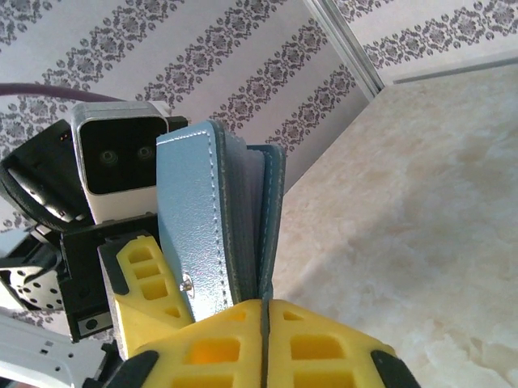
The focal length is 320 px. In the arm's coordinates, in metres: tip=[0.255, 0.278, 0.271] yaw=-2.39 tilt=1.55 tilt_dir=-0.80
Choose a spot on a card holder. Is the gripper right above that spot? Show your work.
Card holder: at (220, 185)
Going straight down, the gripper lands at: (261, 317)
Error right in the picture: about 0.017 m (measured parallel to the ground, though from here the point appears left of the landing spot)
Error up in the picture: about 0.009 m
Picture right, in the arm's axes = (cos(yaw), sin(yaw)) = (cos(-2.39), sin(-2.39)) = (-0.731, -0.683)
Picture up, in the arm's axes = (-sin(yaw), cos(yaw)) = (0.683, -0.731)
Move = error right * picture right + error up * picture up = 0.017 * (-0.731, -0.683) + 0.009 * (0.683, -0.731) = (-0.006, -0.018) m
Target = tip + move = (0.255, 0.278) + (-0.006, -0.018) = (0.249, 0.260) m
Distance to move = sqrt((-0.006)^2 + (-0.018)^2) = 0.019 m
Lined up (within 0.02 m)? 0.019 < 0.02, so yes
